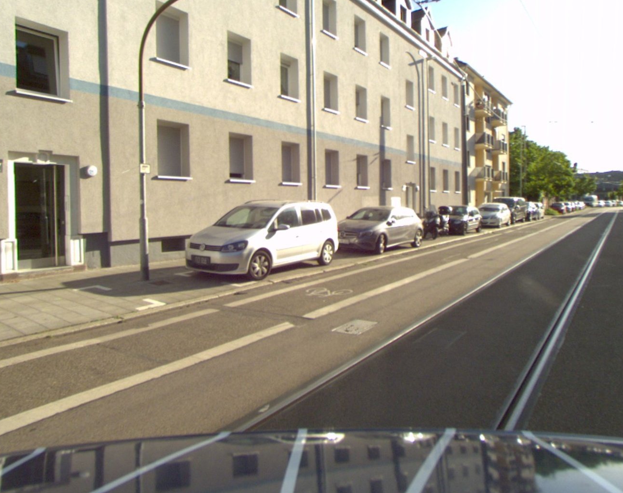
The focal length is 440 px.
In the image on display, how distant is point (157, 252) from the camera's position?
11.2 m

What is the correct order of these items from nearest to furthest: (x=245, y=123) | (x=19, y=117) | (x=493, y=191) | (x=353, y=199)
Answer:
(x=19, y=117) < (x=245, y=123) < (x=353, y=199) < (x=493, y=191)

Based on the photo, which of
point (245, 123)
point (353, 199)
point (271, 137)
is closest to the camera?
point (245, 123)

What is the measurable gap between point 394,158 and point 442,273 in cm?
1276

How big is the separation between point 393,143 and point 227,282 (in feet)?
50.8

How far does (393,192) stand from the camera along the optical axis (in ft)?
73.6

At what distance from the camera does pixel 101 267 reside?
10.1 m

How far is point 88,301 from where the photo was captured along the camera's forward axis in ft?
25.4

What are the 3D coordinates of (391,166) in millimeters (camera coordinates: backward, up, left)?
(-22177, 4133, -4096)

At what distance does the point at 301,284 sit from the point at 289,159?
24.3ft

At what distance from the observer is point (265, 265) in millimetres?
9086

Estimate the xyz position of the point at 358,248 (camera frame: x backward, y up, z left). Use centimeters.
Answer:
(-1308, -2, -141)

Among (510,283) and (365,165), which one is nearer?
(510,283)

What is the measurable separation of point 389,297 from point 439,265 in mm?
4671

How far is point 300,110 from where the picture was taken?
15681 millimetres

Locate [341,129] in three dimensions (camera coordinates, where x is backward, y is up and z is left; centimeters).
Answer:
(-1812, 497, -126)

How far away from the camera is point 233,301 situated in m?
8.13

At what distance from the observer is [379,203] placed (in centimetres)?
2132

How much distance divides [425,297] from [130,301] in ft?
17.3

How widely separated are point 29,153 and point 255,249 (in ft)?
16.3

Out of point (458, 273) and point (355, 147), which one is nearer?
point (458, 273)

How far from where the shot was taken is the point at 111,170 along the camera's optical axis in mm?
9942

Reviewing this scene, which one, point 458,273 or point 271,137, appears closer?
point 458,273
